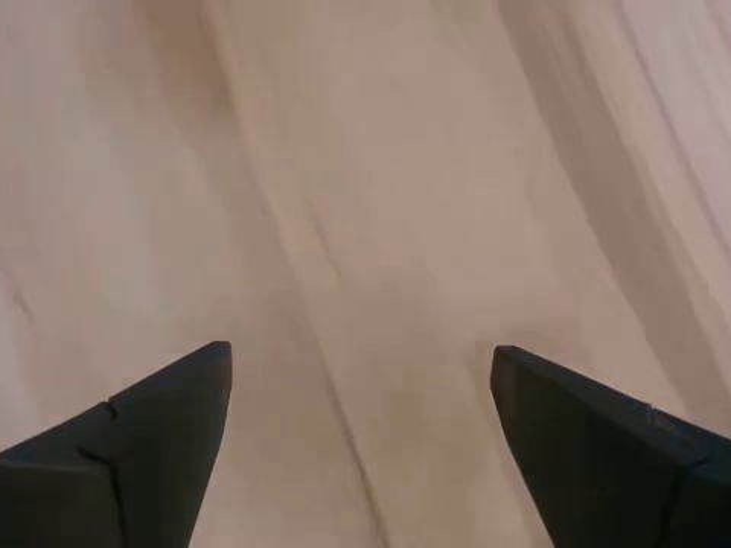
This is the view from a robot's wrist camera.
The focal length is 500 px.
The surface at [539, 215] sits 19.1 centimetres from the camera.
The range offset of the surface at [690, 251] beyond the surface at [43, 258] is 4.6 centimetres.
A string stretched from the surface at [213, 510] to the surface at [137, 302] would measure 7.3 centimetres.
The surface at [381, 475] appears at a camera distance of 16.8 centimetres.
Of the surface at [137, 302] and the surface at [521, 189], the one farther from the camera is the surface at [521, 189].
